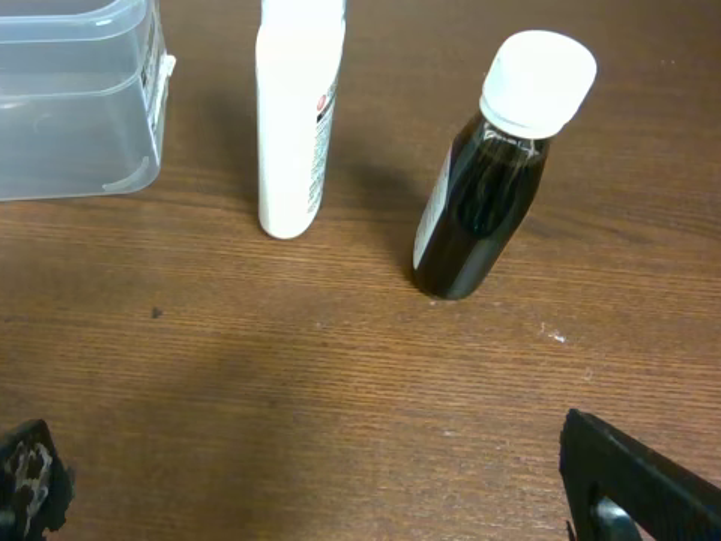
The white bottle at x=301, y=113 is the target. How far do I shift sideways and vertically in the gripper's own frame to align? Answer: Right 0.004 metres, up 0.048 metres.
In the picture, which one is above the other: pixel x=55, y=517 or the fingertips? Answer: The fingertips.
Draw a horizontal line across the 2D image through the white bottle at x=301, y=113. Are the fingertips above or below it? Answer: Below.
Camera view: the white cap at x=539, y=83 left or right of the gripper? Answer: Right.
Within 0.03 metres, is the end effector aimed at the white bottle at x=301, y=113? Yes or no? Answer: No.
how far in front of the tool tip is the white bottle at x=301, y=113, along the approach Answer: 0.120 metres.
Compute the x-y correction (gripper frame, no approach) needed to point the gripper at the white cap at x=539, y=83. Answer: Right 0.077 metres, up 0.061 metres.
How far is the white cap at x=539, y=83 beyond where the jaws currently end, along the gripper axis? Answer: 0.088 metres.
